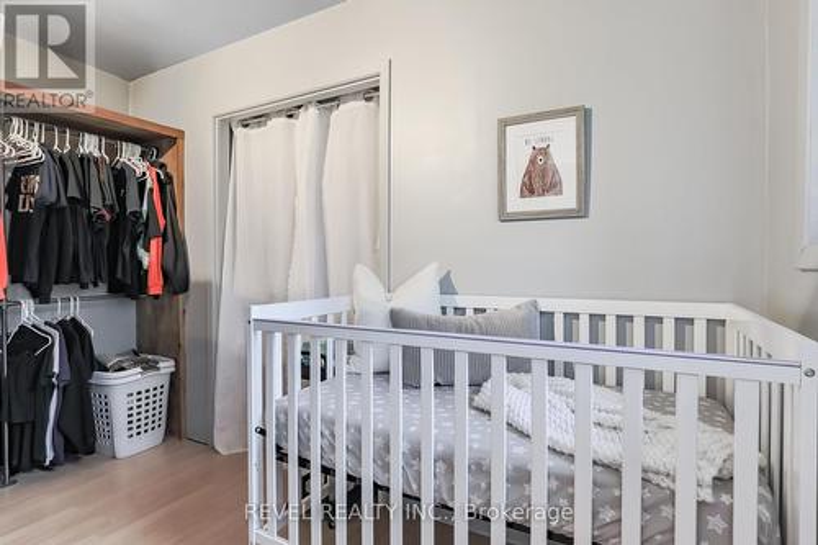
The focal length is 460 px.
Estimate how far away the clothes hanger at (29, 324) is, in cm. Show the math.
Edge pixels: (19, 300), (48, 345)
Real size: about 26.7 cm
Size in pixels = sqrt((48 - 19)^2 + (345 - 300)^2) = 54 px
Distance = focal length * real size / size in pixels = 460 * 26.7 / 54 = 227.4 cm
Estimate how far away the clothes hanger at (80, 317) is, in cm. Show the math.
Edge pixels: (74, 297), (91, 337)
Real size: about 25.0 cm
Size in pixels = sqrt((91 - 74)^2 + (337 - 297)^2) = 43 px
Distance = focal length * real size / size in pixels = 460 * 25.0 / 43 = 267.4 cm
